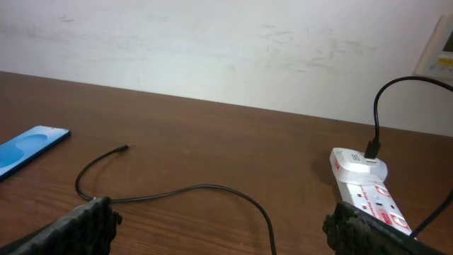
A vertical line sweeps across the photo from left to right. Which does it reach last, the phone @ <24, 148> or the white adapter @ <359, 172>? the white adapter
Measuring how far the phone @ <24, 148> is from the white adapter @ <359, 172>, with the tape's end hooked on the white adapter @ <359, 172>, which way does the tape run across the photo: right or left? left
